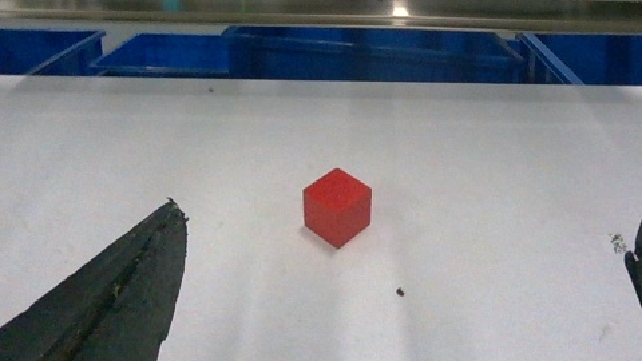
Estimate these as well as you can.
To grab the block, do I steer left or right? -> left
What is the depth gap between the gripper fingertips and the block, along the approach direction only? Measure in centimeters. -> 20.3
